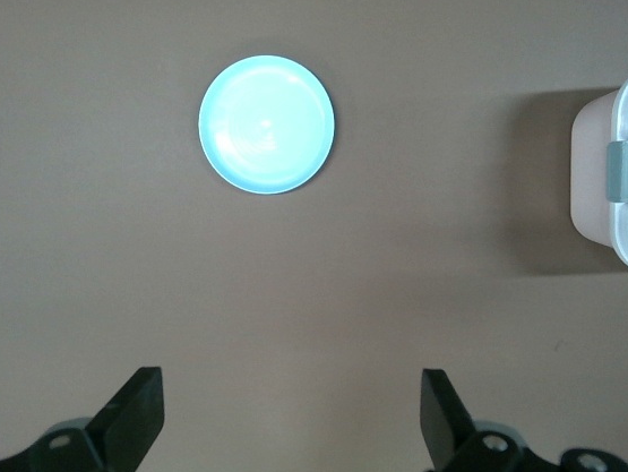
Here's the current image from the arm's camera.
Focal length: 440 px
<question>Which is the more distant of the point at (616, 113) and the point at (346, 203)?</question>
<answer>the point at (346, 203)</answer>
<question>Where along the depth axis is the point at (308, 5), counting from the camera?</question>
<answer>~0.588 meters</answer>
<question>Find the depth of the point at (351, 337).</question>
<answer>~0.648 meters</answer>
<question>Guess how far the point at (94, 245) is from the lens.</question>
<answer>~0.641 meters</answer>
